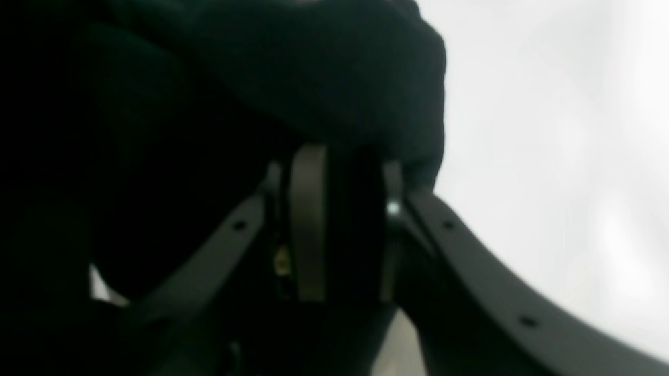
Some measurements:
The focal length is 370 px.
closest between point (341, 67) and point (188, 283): Point (188, 283).
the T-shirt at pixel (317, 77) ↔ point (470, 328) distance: 0.079 meters.
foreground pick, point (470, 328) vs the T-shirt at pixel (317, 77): Point (470, 328).
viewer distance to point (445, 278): 0.071 meters.
